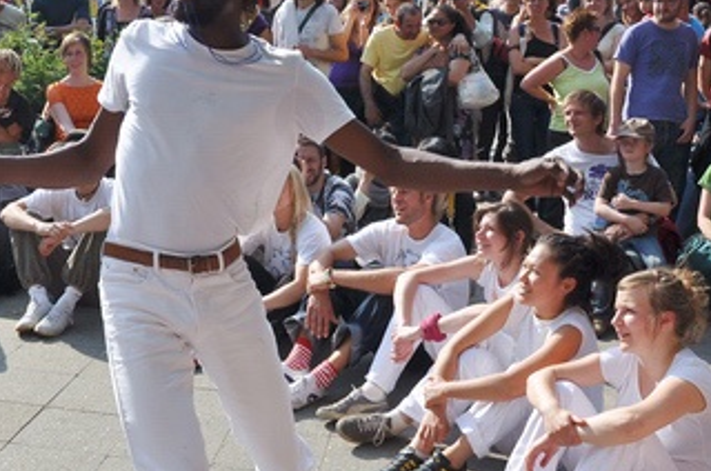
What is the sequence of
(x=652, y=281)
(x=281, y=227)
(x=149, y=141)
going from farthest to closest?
(x=281, y=227) → (x=652, y=281) → (x=149, y=141)

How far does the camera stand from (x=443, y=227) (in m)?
6.00

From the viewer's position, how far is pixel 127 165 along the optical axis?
316 cm

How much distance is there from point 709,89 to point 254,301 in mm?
5692

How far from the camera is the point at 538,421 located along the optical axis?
4.21 m

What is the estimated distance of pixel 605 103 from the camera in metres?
8.10

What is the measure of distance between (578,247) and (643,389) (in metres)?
0.68

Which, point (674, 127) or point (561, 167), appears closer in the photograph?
point (561, 167)

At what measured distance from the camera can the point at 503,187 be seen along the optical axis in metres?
3.35

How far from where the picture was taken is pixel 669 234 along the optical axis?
7.29 metres

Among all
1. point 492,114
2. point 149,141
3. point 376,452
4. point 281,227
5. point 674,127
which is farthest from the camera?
point 492,114

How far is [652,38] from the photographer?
7.99m

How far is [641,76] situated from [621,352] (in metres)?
4.13

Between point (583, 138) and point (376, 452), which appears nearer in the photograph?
point (376, 452)

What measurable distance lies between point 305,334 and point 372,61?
3.97 meters

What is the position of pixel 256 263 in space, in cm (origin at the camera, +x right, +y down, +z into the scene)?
(-54, 15, 644)

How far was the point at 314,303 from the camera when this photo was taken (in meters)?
5.74

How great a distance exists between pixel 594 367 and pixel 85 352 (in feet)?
10.0

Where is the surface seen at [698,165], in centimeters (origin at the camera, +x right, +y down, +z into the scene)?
(234, -47, 840)

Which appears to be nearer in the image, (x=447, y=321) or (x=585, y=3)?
(x=447, y=321)

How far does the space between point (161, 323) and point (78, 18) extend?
8485 mm

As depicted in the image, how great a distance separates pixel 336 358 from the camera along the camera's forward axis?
5.78 metres

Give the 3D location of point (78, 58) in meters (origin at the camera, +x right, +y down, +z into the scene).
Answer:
(-2.02, -1.29, 8.51)
